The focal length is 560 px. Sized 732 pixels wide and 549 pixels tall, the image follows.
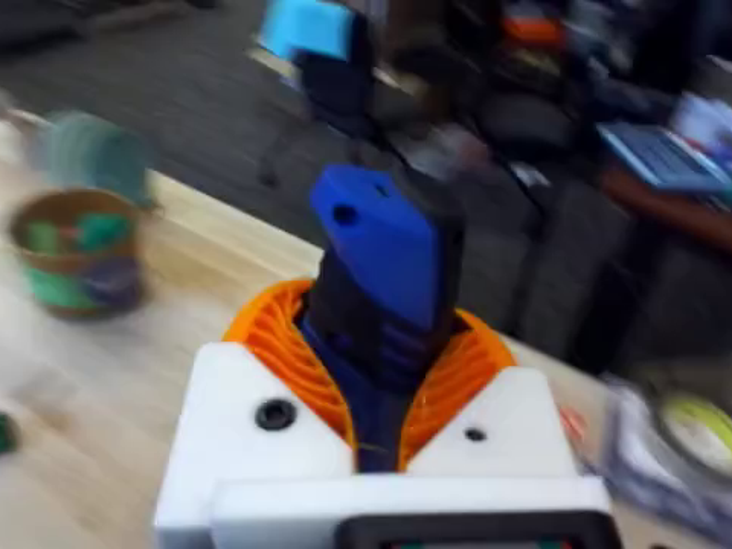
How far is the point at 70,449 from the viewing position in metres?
0.519

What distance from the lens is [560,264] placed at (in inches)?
97.92

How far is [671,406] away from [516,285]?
1.770 meters

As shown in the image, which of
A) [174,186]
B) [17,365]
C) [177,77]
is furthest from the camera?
[177,77]

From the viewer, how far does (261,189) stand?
2642 millimetres

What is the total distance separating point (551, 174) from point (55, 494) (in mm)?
3068

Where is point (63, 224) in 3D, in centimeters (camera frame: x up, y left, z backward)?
(6.0, 36.6, -67.7)

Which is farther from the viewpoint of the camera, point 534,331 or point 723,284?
point 723,284

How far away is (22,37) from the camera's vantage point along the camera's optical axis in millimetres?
3497

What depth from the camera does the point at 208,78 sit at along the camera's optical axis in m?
3.624

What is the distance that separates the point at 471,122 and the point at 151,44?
8.777ft

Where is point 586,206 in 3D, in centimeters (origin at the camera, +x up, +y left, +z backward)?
(36.2, -117.2, -295.4)

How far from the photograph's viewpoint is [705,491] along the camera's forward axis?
52.3cm

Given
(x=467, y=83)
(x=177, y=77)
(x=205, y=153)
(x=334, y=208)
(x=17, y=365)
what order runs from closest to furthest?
(x=334, y=208), (x=17, y=365), (x=467, y=83), (x=205, y=153), (x=177, y=77)

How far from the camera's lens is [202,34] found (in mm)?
4290

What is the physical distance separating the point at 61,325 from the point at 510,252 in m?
2.130

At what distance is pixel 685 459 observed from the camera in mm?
525

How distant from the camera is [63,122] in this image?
0.762 metres

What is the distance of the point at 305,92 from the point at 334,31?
0.349 metres

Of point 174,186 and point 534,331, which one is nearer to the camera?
point 174,186

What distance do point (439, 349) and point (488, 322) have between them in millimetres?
1993

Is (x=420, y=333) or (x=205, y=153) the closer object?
(x=420, y=333)

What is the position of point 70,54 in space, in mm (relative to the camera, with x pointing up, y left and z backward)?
(1435, 1916, -3620)
